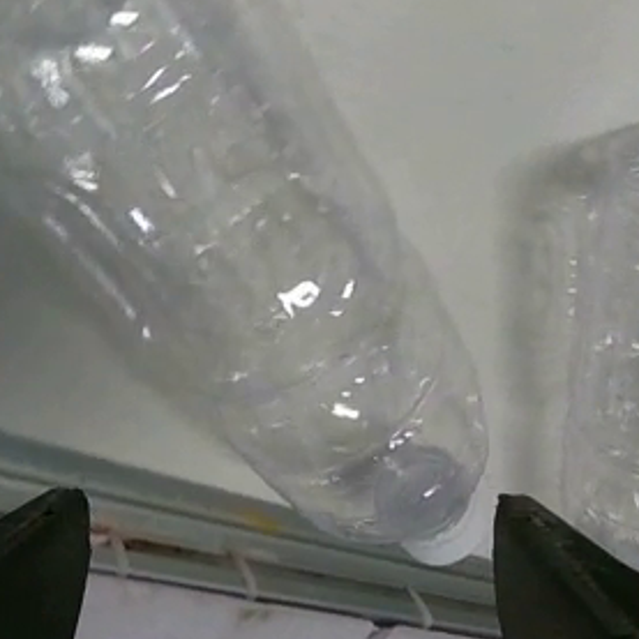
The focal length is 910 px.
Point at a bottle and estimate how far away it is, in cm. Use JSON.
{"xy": [109, 61], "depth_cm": 19.3}
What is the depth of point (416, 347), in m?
0.282
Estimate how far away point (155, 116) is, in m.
0.205
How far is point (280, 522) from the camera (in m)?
0.312
